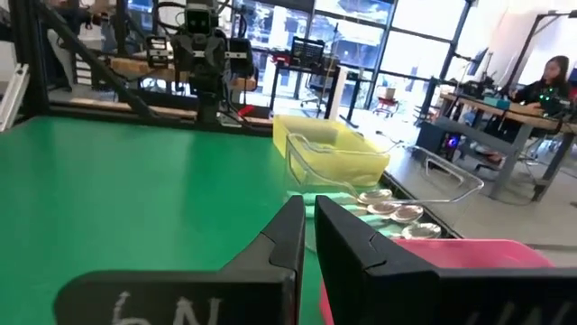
Query: How much larger is the depth of the spot at (384, 78) than that of the spot at (228, 192)?
Result: about 4.006m
Query: How much larger is the depth of the spot at (418, 133) than that of the spot at (323, 160)?
Result: about 3.169m
Query: How much larger is the depth of the spot at (563, 99) than that of the spot at (444, 221)?
Result: about 2.194m
Query: How far apart are the spot at (563, 99) and the spot at (323, 160) in real space, point to point?
Result: about 3.317m
Query: Determine the distance from the spot at (418, 133) to the spot at (365, 213).
Result: about 3.638m
Query: Give me the depth of the spot at (365, 213).
Result: about 0.440m
